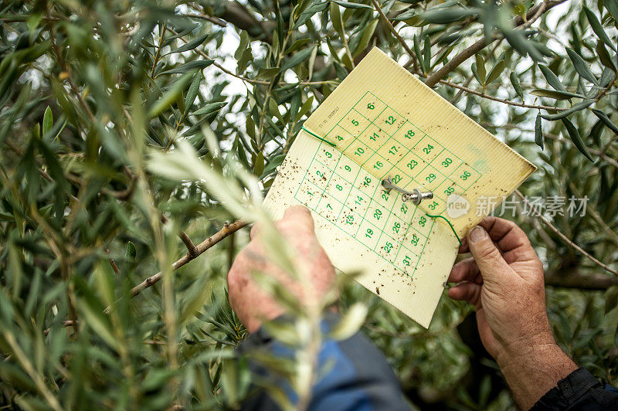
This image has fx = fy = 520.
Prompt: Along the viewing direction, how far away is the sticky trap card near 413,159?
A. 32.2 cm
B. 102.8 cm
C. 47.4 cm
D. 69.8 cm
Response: C

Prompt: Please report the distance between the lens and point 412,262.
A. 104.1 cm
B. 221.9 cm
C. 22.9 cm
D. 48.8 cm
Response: D

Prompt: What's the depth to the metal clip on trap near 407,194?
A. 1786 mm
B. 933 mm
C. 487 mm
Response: C

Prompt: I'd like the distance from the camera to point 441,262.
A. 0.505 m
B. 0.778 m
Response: A

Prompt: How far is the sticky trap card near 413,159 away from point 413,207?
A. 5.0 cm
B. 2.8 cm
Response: A

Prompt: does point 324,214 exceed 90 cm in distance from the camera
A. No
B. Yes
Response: A

